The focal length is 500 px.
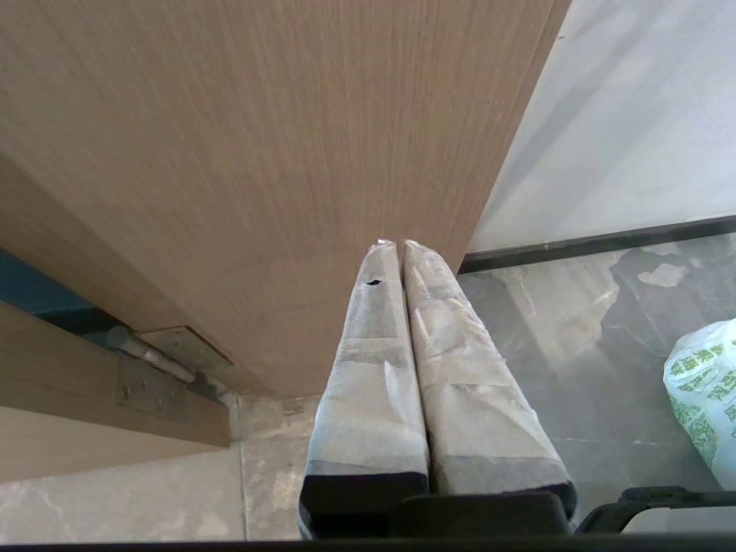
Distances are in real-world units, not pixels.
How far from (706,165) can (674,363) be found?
25.1 centimetres

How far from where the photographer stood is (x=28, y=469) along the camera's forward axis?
1.753ft

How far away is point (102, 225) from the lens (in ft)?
0.722

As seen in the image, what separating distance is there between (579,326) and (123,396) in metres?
0.613

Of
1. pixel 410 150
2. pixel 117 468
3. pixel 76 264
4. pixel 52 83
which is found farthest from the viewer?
pixel 117 468

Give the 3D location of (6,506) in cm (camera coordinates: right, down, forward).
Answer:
(-47.0, 30.0, 62.8)

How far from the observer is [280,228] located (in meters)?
0.241

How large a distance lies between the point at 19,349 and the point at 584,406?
0.664 meters

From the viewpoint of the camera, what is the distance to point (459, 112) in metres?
0.176

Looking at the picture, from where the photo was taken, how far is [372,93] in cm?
16.1

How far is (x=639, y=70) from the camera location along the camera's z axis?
1.362 feet

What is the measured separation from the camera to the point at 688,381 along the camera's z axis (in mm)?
625

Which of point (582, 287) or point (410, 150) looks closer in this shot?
point (410, 150)

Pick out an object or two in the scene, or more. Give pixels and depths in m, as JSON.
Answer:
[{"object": "brown wooden door", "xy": [232, 153], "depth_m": 0.181}, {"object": "door hinge", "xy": [160, 369], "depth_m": 0.462}]

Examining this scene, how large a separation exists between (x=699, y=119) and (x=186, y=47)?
1.732 ft

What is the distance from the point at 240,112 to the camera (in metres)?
0.162

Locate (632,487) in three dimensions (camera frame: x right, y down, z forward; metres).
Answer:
(0.325, 0.261, 0.612)

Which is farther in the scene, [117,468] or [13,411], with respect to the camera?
[117,468]
